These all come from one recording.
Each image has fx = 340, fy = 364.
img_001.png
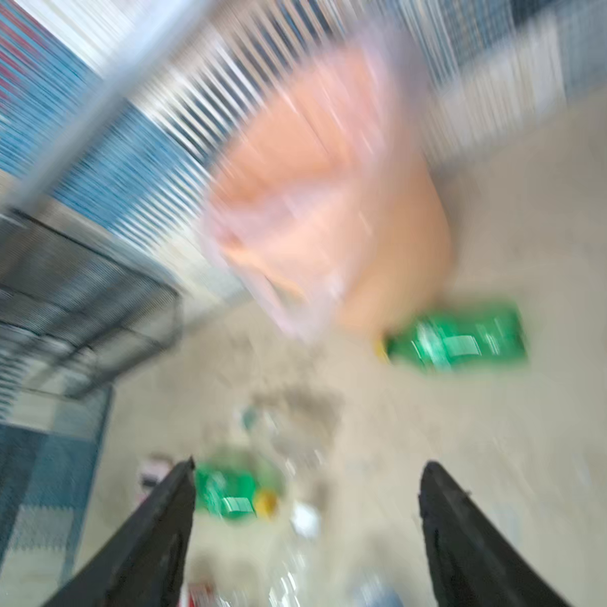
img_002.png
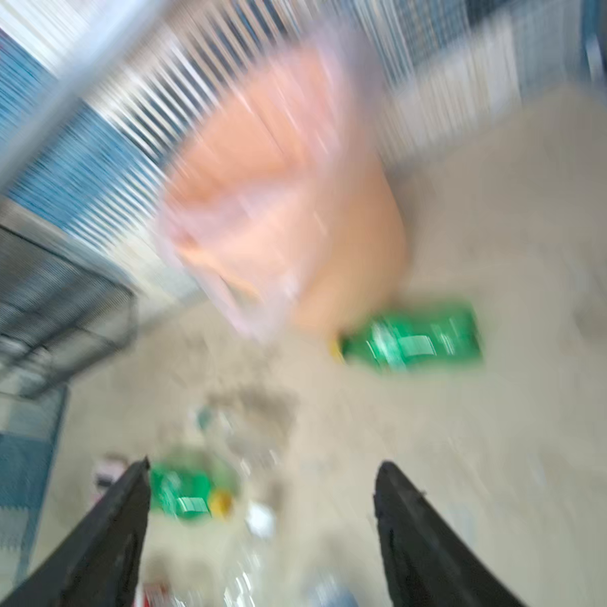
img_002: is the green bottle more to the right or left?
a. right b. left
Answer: a.
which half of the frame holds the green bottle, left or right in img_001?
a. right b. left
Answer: a.
